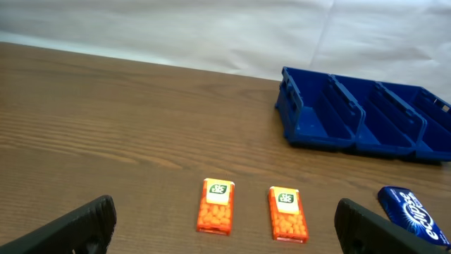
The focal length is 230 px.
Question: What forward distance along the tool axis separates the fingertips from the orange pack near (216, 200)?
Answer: 5.0 in.

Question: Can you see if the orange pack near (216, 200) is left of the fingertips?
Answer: Yes.

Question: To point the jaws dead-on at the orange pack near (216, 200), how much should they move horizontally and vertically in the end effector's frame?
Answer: Left by 0.5 in and down by 4.6 in.

